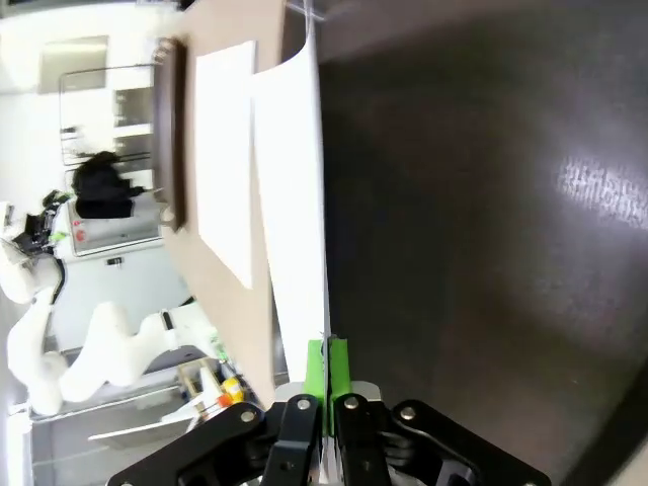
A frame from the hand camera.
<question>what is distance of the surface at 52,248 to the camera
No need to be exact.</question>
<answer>64 centimeters</answer>
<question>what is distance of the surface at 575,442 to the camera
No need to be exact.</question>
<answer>13 centimeters</answer>
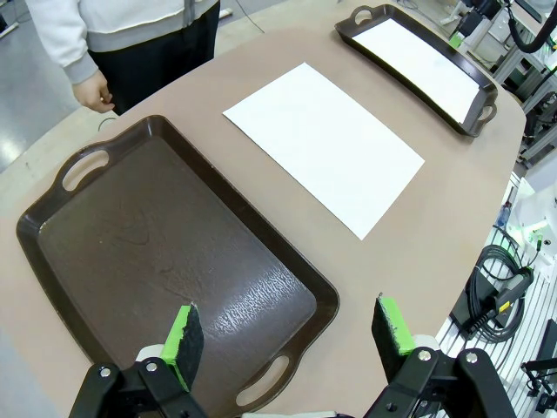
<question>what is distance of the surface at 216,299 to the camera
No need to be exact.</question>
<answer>38 centimeters</answer>
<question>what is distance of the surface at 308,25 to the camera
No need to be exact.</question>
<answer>62 centimeters</answer>
